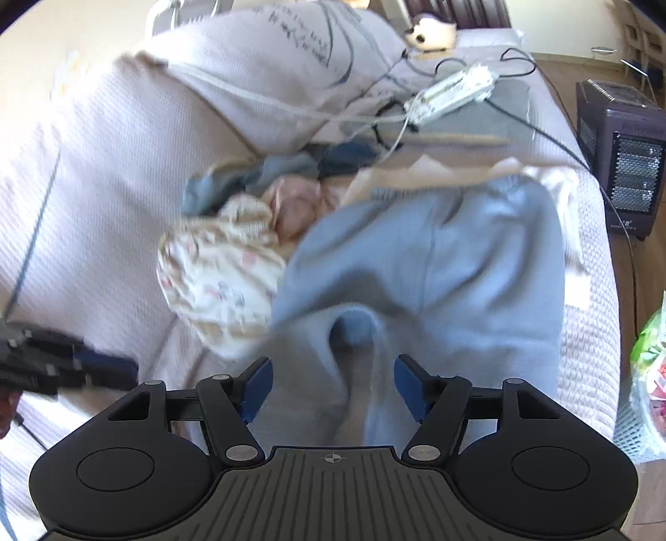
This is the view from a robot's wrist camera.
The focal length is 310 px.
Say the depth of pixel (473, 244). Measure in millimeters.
272 millimetres.

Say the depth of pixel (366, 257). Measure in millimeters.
319 millimetres.

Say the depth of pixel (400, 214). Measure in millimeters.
317 millimetres.

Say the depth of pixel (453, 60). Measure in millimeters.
768 millimetres.

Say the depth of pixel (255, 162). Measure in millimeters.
557 millimetres.

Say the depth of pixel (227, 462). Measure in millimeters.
53 millimetres.

